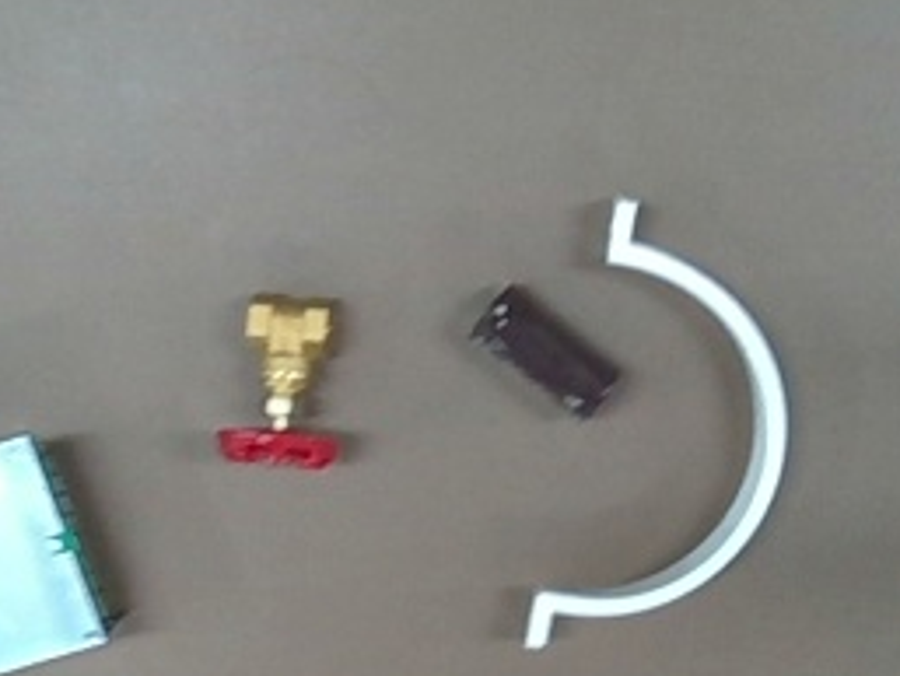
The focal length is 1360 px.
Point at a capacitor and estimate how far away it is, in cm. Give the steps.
Position in the image: (544, 352)
Edges: (484, 305), (612, 397)
Apparent span = sqrt((612 - 484)^2 + (397 - 305)^2) = 158 px
Actual span: about 6.7 cm
Depth = focal length * actual span / apparent span = 1360 * 6.7 / 158 = 57.7 cm
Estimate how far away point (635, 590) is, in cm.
60.6
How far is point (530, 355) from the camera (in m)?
0.575
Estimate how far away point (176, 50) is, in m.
0.581
